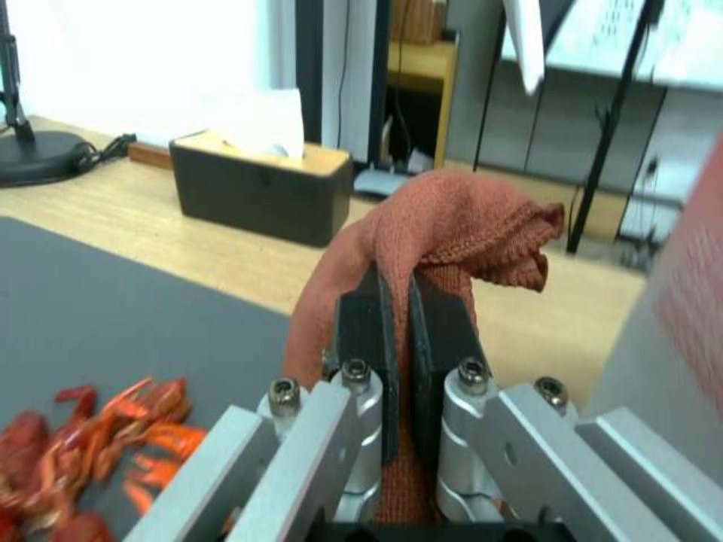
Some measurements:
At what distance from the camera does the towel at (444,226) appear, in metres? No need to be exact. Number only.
0.13
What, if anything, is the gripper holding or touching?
The gripper is holding a reddish-brown cloth.
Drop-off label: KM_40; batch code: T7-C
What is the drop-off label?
KM_40
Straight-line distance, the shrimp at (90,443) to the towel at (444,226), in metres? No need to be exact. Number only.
0.26
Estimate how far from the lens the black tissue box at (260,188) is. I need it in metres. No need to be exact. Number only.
0.48
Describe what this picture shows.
A robot gripper works above a light wooden table with a dark grey mat, red crayfish-like items and a tissue box, in what looks like an office or lab.
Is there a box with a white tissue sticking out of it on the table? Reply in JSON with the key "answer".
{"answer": "yes"}
